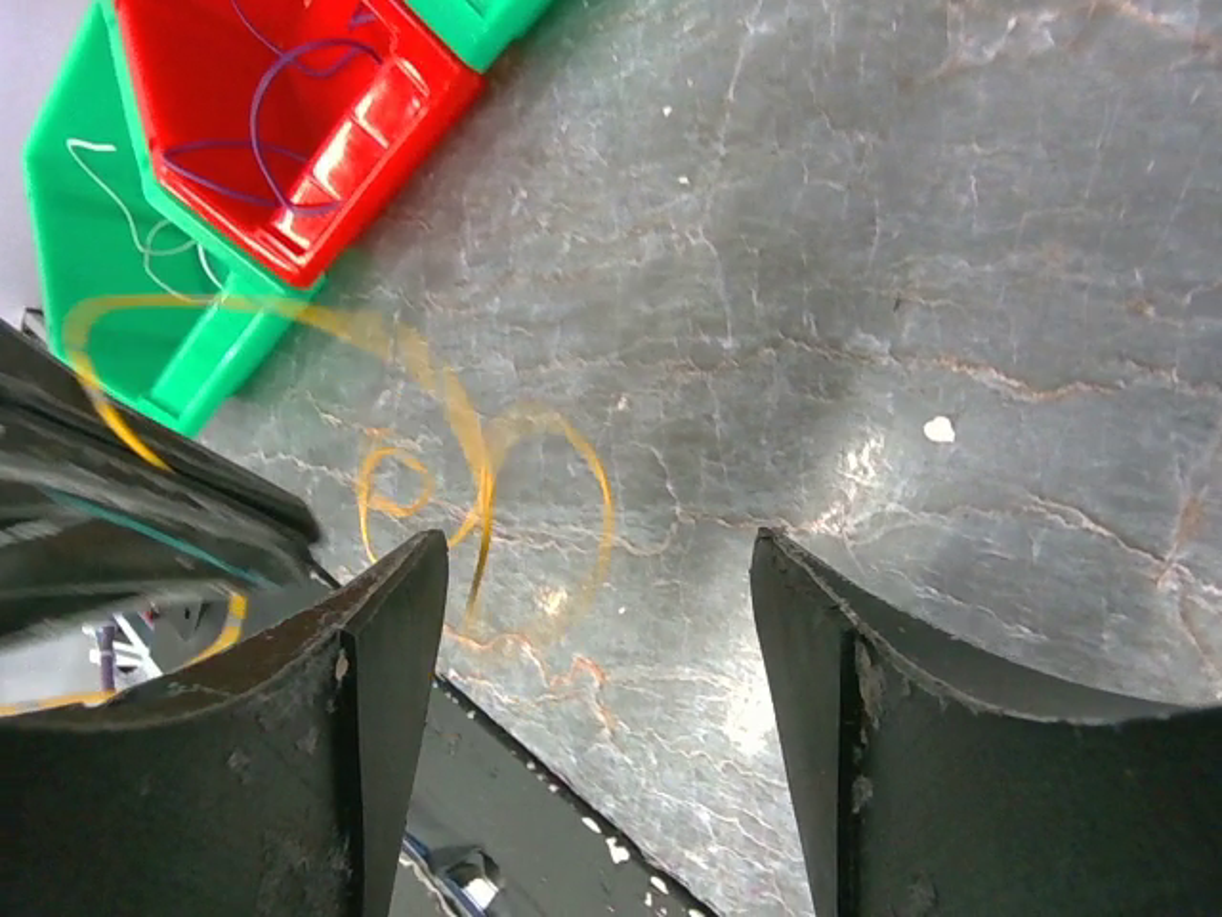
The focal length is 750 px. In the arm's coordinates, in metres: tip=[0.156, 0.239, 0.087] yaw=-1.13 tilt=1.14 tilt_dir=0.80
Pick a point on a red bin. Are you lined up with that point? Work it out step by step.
Red bin: at (375, 96)
Spot straight below the gripper: (765, 551)
Gap right in the picture ≈ -0.120 m
Gap up in the picture ≈ 0.163 m
Picture right, in the arm's axes = (cos(yaw), sin(yaw)) = (cos(-1.13), sin(-1.13)) = (0.427, -0.904)
Picture up, in the arm's axes = (-sin(yaw), cos(yaw)) = (0.904, 0.427)
Move = gap right × picture right + gap up × picture up = -0.120 × (0.427, -0.904) + 0.163 × (0.904, 0.427) = (0.096, 0.178) m
New position = tip + move = (0.156, 0.239) + (0.096, 0.178) = (0.252, 0.417) m
Length of the move = √(0.096² + 0.178²) = 0.202 m
Lined up (within 0.02 m)? 0.202 ≥ 0.02, so no
